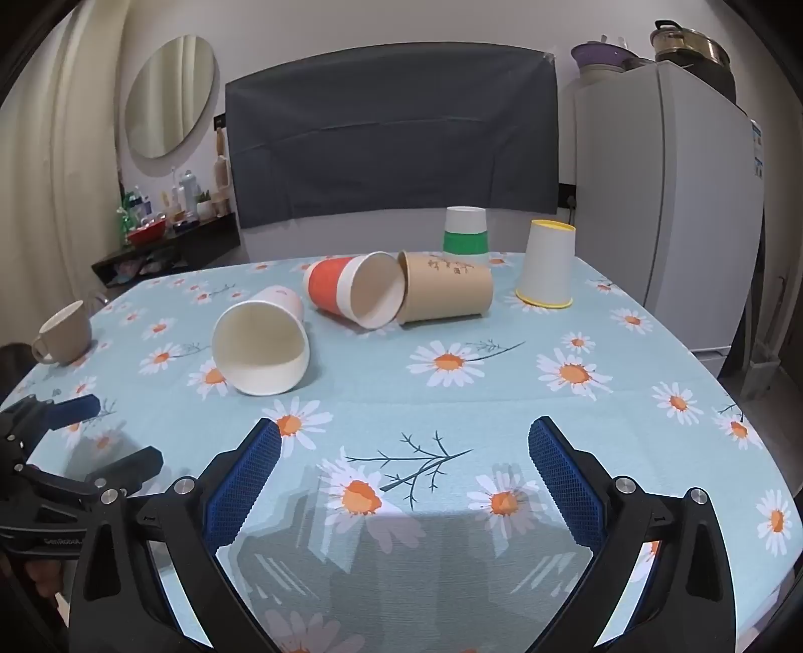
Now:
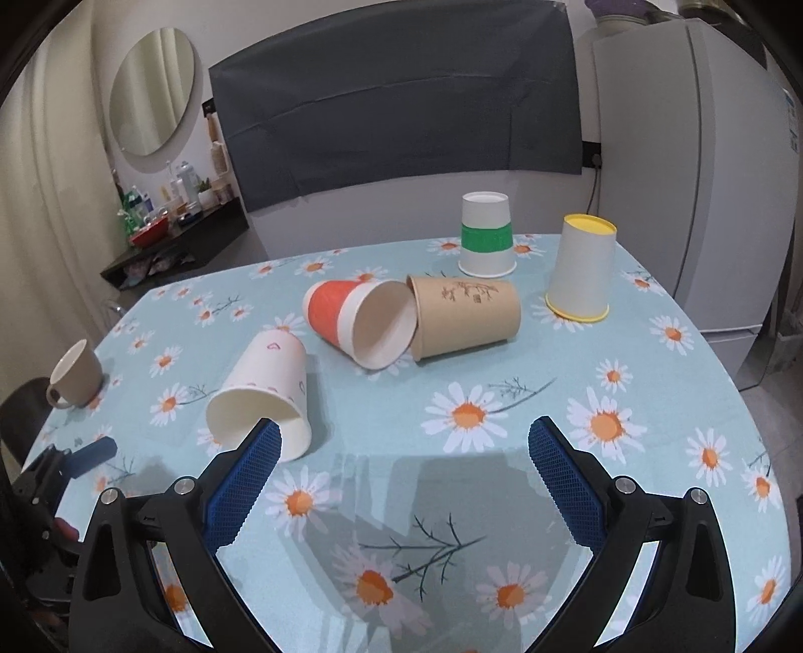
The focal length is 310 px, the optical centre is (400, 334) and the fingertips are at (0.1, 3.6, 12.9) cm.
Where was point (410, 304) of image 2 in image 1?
[399, 280]
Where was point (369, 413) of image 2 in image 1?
[359, 360]
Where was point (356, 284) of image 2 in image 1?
[354, 257]
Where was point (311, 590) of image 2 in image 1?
[293, 504]
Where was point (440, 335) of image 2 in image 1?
[424, 301]
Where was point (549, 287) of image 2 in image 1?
[518, 284]
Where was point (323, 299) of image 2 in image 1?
[324, 269]
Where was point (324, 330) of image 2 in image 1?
[322, 295]
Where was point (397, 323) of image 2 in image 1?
[386, 297]
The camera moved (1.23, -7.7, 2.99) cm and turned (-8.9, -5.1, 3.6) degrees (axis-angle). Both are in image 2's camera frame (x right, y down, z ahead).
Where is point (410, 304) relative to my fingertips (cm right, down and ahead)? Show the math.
In image 1: (399, 280)
Lens distortion: small
With the camera's turn undone = (399, 280) rotated by (8.9, 5.1, -3.6) degrees = (422, 228)
Disparity in y = 228 − 304 = -76 px
Pixels from centre = 228 − 334 = -106 px
Depth = (focal length × move down − pixels from centre × move ahead) ÷ disparity = (310 × (-7.7) − (-106) × 2.99) ÷ (-76) = (-2387 − (-316.94)) ÷ (-76) = -2070.06 ÷ (-76) = 27.2 cm
Right of the camera = (x − centre x) × depth ÷ focal length = (410 − 400) × 27.2 ÷ 310 = 0.9 cm
Down from the camera = (y − centre y) × depth ÷ focal length = (304 − 334) × 27.2 ÷ 310 = -2.6 cm
From the fingertips = (right, down, depth) − fingertips = (0.9, -2.6, 27.2) − (0.1, 3.6, 12.9) = (0.8, -6.2, 14.3) cm
Would the fingertips close on that exact spot? no
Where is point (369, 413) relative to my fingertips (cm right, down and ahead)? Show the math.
In image 1: (359, 360)
Lens distortion: small
With the camera's turn undone = (359, 360) rotated by (8.9, 5.1, -3.6) degrees = (387, 313)
Disparity in y = 313 − 413 = -100 px
Pixels from centre = 313 − 334 = -21 px
Depth = (focal length × move down − pixels from centre × move ahead) ÷ disparity = (310 × (-7.7) − (-21) × 2.99) ÷ (-100) = (-2387 − (-62.79)) ÷ (-100) = -2324.21 ÷ (-100) = 23.2 cm
Right of the camera ≈ -2.4 cm
Down from the camera ≈ 6.1 cm
From the fingertips = (right, down, depth) − fingertips = (-2.4, 6.1, 23.2) − (0.1, 3.6, 12.9) = (-2.5, 2.5, 10.3) cm
Would the fingertips close on that exact spot? no
